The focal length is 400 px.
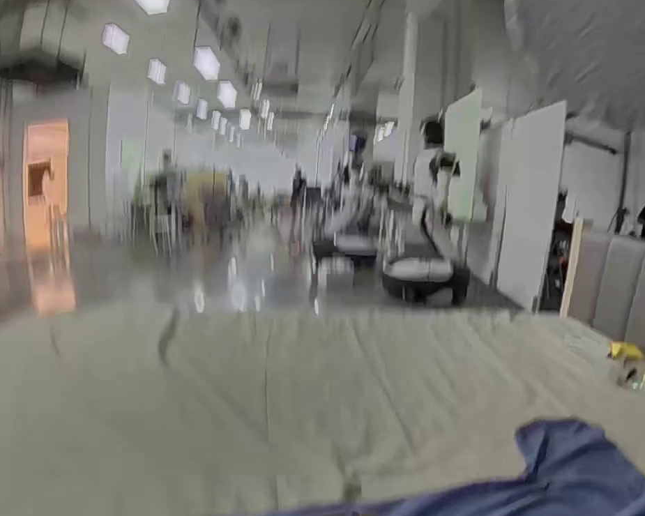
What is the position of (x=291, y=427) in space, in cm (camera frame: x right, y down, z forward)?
(-5.0, 25.3, 55.6)

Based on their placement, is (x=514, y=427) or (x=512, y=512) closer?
(x=512, y=512)

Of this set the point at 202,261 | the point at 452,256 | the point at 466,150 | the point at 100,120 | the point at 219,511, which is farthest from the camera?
the point at 100,120

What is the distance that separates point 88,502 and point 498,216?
13.149 feet

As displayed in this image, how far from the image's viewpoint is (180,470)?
0.438 meters

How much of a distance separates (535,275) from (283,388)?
9.350ft

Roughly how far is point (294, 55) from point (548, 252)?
6851mm

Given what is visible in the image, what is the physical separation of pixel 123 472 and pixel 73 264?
16.878 ft

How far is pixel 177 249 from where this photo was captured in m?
5.545

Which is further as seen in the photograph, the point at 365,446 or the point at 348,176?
the point at 348,176

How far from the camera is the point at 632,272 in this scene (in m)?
0.988

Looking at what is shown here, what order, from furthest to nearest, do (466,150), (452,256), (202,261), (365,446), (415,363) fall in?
(202,261) → (466,150) → (452,256) → (415,363) → (365,446)

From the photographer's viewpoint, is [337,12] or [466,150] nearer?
[466,150]

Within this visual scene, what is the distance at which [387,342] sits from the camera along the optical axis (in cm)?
95.1

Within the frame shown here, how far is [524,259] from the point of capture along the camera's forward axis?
313.8cm

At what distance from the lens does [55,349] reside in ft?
2.600

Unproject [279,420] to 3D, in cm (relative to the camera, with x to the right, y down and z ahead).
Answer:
(-6.9, 24.8, 57.3)

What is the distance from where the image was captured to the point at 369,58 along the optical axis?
7.499 metres

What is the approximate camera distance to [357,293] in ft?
11.290

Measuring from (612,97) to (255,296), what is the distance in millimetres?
2934

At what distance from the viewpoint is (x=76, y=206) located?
645.5cm

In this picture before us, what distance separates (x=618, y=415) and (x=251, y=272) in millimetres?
3920

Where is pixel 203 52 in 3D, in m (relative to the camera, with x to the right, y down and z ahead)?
(-2.314, -4.104, 7.060)
